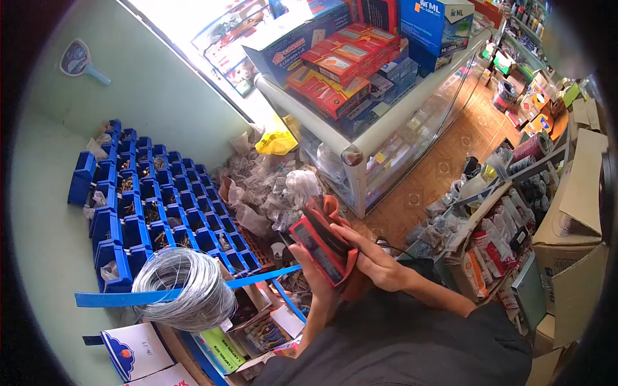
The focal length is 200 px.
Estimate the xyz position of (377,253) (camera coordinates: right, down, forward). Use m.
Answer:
(0.096, 0.084, 0.276)

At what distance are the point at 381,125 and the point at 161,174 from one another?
1.232 meters

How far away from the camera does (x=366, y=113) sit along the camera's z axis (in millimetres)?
497

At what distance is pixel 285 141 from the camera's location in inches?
57.49

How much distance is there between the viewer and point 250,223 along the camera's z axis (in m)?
1.417

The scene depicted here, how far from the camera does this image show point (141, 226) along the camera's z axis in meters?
0.571

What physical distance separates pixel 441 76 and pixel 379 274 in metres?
0.481

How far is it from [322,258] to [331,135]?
22.8cm

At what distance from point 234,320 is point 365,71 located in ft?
3.445

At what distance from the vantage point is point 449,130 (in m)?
1.372

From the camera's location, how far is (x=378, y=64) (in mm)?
357

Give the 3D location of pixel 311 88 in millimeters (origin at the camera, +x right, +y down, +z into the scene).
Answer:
(-4, -226, 370)

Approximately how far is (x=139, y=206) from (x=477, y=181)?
1.830 meters

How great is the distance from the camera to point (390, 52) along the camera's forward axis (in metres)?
0.342

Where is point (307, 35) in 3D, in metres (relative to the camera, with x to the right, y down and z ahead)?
(-0.012, -0.350, 0.321)

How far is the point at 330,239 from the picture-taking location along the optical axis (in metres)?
0.275

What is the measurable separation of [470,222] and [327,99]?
0.632m

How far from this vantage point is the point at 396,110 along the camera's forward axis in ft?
1.148
